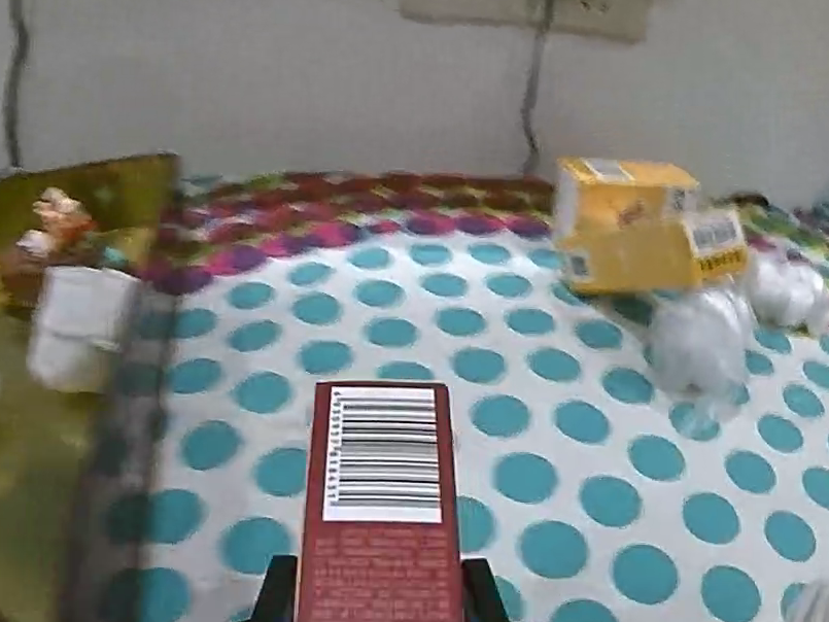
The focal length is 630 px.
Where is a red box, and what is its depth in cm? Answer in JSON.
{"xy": [379, 575], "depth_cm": 10.7}
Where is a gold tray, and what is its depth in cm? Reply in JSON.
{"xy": [7, 458], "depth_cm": 22.6}
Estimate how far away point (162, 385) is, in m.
0.259
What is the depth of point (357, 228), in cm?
37.2
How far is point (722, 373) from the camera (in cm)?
24.0
